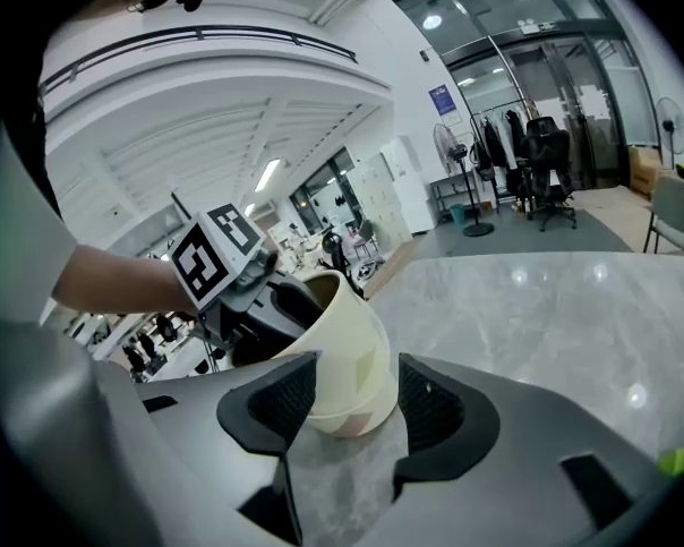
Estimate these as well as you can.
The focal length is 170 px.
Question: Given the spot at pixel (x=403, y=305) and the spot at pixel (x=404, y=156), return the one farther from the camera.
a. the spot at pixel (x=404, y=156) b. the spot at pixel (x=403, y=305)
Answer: a

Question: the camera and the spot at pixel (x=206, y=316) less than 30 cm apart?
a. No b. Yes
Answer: b

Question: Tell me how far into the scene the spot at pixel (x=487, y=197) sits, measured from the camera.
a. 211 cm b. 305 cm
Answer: a

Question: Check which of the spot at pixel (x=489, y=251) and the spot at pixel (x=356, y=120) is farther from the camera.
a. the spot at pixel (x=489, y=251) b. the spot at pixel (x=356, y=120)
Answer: b

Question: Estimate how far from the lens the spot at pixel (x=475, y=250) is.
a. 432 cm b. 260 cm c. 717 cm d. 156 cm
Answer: d

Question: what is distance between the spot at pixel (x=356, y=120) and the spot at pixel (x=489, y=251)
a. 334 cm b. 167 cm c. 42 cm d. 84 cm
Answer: a

